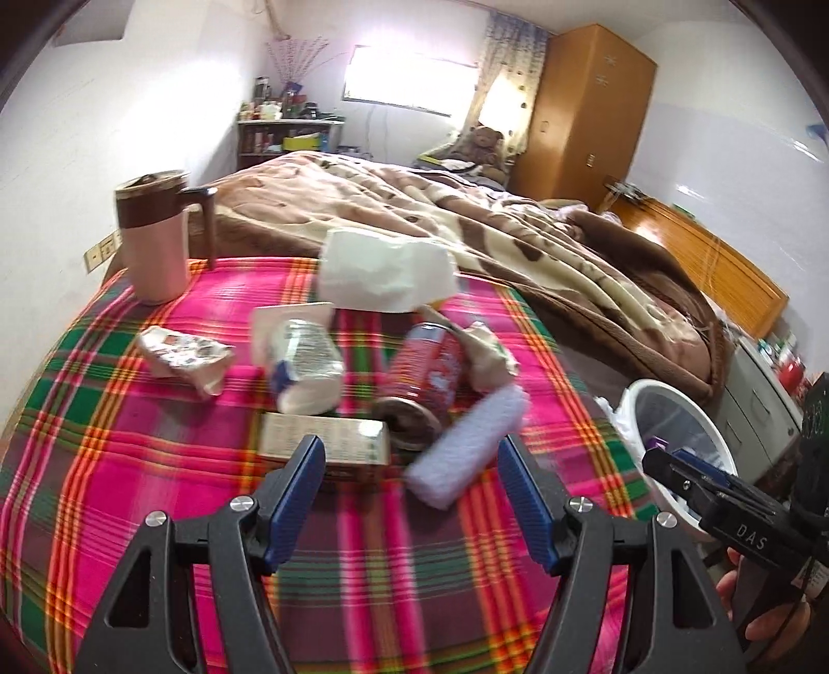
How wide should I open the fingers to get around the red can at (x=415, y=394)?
~4.8 centimetres
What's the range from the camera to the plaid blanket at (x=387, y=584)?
~14.3 centimetres
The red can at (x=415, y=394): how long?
~9.6 centimetres
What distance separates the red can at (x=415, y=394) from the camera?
~19.0 centimetres
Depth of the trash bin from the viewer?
~36.9 centimetres
